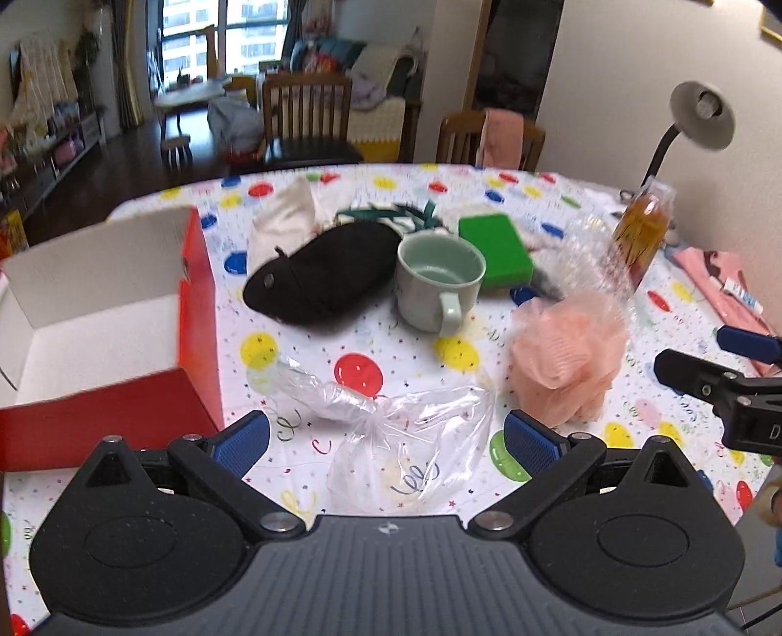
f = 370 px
width across the pale green mug: 82 mm
viewer distance to the pale green mug: 314 mm
dist the red box at (105, 313) to the balloon-print worktop at (650, 416): 638 mm
